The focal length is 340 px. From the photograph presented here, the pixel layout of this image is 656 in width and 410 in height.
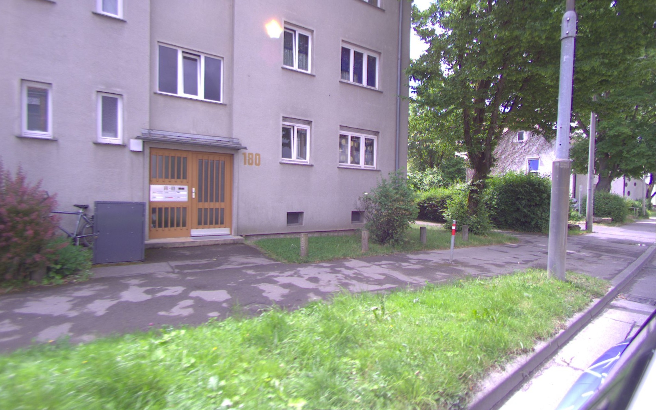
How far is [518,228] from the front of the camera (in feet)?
48.3

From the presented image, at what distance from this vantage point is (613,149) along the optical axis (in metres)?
24.7

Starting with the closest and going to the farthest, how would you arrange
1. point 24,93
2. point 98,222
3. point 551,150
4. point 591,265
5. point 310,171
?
point 98,222, point 24,93, point 591,265, point 310,171, point 551,150

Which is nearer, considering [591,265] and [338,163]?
[591,265]

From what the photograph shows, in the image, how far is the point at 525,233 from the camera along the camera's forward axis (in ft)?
43.1

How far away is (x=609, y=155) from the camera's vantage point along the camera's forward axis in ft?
80.0

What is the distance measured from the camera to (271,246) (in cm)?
774

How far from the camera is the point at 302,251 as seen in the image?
6.98m

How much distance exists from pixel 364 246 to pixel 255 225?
3.10m

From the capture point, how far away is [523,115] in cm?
1380

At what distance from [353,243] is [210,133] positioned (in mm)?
4499

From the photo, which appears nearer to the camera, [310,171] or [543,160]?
[310,171]

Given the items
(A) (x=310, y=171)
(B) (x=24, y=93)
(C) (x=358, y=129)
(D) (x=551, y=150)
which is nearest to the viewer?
(B) (x=24, y=93)

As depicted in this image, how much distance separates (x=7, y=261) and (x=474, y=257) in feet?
26.7

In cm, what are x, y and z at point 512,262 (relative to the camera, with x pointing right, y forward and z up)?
(404, 727, -127)

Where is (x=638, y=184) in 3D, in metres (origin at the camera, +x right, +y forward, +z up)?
(56.94, 61.38, 2.83)

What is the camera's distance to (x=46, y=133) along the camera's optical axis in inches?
267

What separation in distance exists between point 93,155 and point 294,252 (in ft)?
15.3

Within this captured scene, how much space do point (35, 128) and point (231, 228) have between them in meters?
4.42

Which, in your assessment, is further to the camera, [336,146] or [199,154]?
[336,146]

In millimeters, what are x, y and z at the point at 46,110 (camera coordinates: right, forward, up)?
(-5555, 6809, 1747)

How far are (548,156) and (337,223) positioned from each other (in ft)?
94.0

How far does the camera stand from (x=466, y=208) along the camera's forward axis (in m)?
12.1
